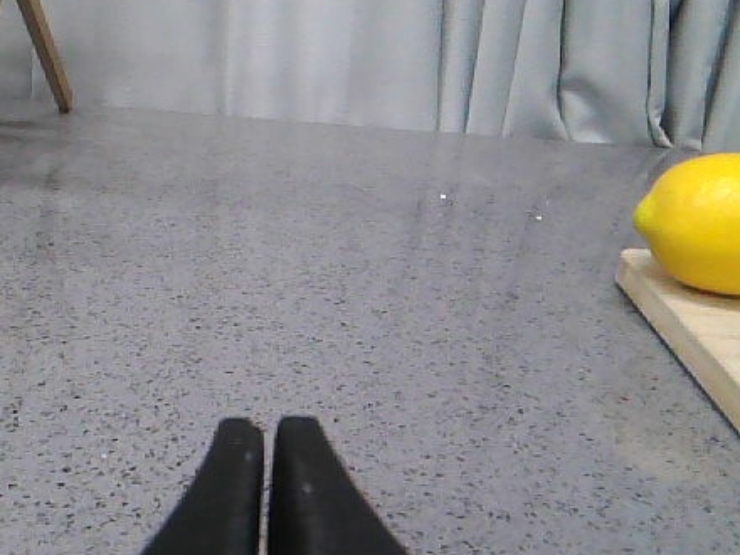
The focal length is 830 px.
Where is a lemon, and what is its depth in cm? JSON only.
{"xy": [724, 219], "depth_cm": 35.2}
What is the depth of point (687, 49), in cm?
71.0
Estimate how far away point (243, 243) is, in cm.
45.9
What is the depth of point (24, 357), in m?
0.327
